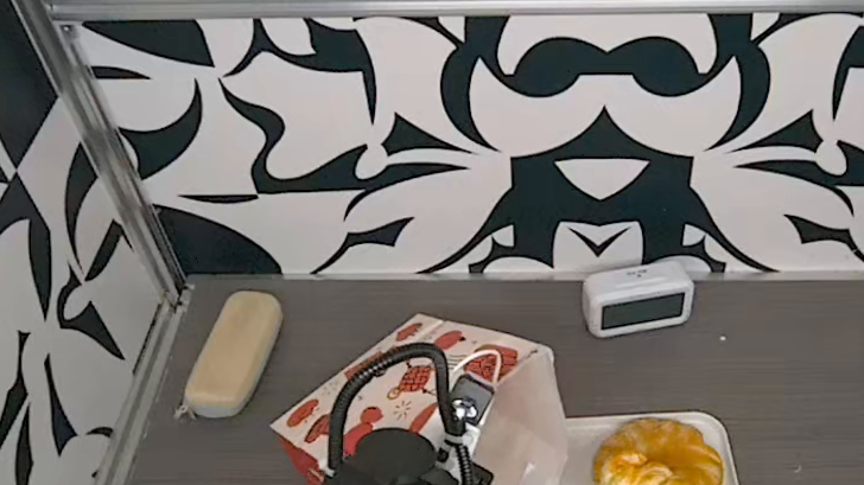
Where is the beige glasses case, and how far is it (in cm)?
(241, 329), 112.3 cm
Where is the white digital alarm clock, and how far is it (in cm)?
(618, 300), 112.4 cm
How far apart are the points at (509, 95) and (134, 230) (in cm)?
52.6
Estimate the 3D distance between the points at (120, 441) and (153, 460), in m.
0.074
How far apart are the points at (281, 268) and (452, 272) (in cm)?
24.1
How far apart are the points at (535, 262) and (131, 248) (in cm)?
54.0
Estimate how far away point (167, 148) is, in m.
1.116
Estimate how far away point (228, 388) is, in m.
1.071
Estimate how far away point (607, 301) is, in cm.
111.6
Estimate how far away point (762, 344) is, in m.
1.159
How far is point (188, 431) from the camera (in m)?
1.077
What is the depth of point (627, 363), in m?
1.142
